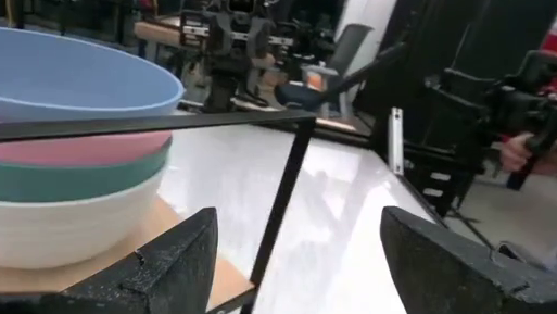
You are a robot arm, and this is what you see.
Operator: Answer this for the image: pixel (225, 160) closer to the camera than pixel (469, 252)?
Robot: no
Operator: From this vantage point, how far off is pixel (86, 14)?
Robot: about 360.2 centimetres
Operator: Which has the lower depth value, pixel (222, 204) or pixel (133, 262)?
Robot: pixel (133, 262)
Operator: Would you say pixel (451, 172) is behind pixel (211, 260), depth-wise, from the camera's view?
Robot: yes
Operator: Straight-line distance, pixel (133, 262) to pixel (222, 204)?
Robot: about 38.0 centimetres
